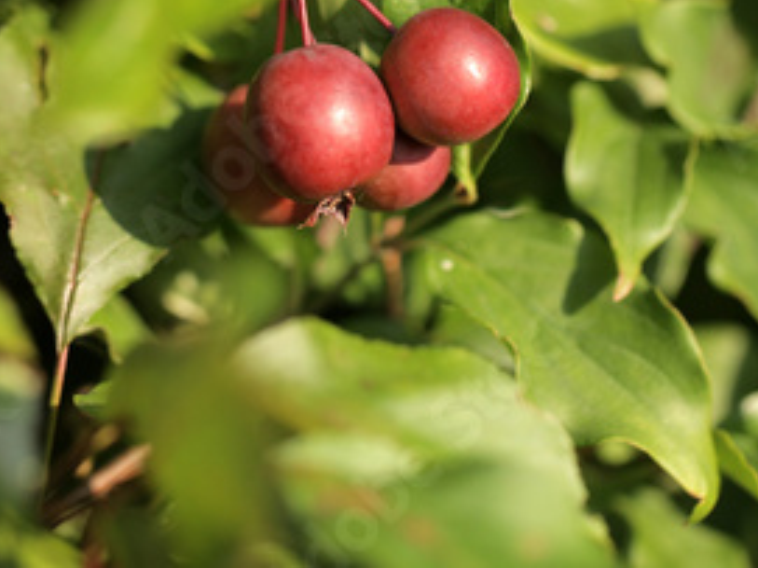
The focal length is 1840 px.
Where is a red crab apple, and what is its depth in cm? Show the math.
Position in the image: (320, 121)
Opposite edges: (295, 48), (342, 191)
Apparent span = √((342 - 295)² + (191 - 48)²) = 151 px
Real span ≈ 1.9 cm
Distance from the camera = focal length × real span / apparent span = 1840 × 1.9 / 151 = 23.2 cm
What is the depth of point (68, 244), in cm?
25.5
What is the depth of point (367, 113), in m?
0.233
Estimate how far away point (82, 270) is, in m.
0.255
